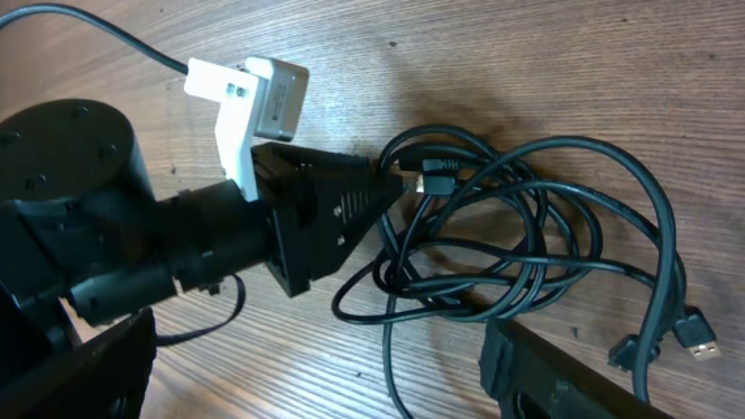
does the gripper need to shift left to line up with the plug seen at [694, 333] no
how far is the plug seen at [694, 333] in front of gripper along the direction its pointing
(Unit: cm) Close to 8.8 cm.
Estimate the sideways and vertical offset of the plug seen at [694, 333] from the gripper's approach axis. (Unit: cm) The gripper should go 18.4 cm to the right and 8.3 cm down.
